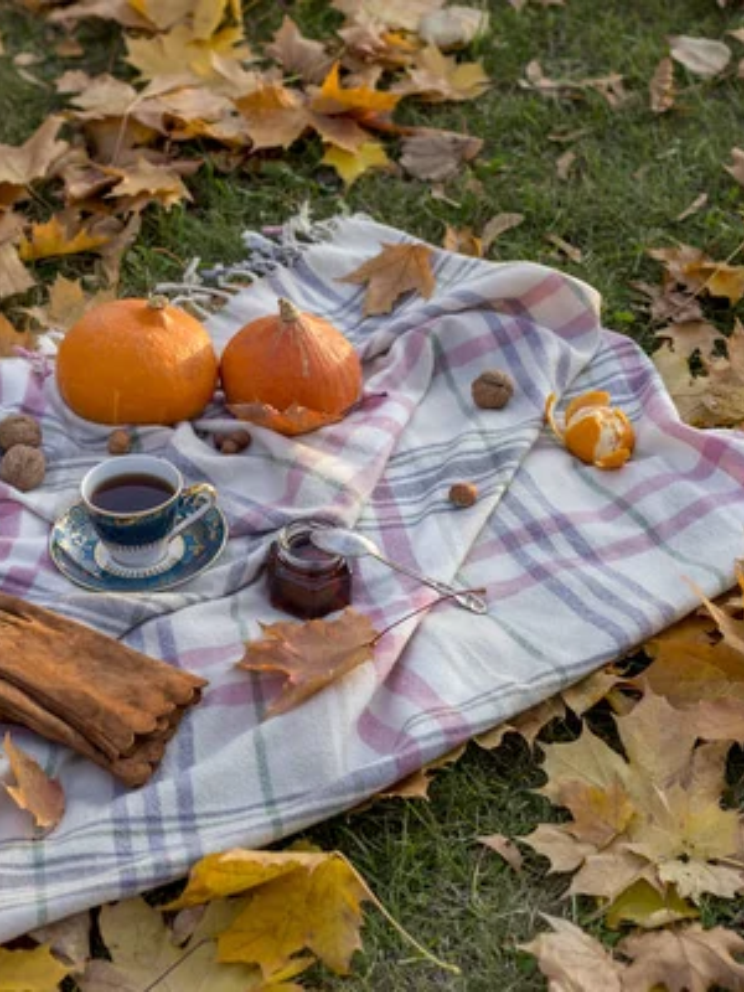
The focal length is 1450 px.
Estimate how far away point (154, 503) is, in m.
2.662
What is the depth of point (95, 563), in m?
2.732
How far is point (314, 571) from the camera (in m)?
2.609
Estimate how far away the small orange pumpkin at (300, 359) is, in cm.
297.7
